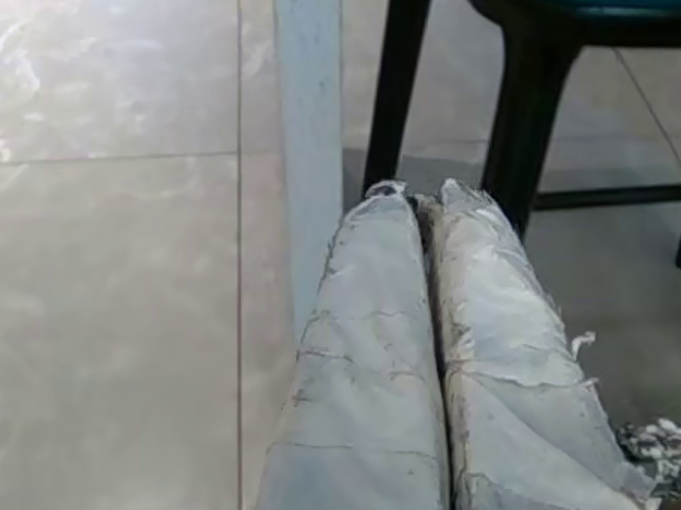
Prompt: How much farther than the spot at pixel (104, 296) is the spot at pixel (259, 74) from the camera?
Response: 1.2 feet

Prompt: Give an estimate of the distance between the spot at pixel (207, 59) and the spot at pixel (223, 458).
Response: 2.5 feet

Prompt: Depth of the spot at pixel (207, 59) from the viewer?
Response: 5.0 feet

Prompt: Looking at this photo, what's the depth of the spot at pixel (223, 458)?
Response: 3.1 feet

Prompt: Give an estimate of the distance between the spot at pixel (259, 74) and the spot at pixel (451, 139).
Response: 1.1 feet

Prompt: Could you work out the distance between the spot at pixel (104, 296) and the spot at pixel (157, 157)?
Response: 0.9 feet

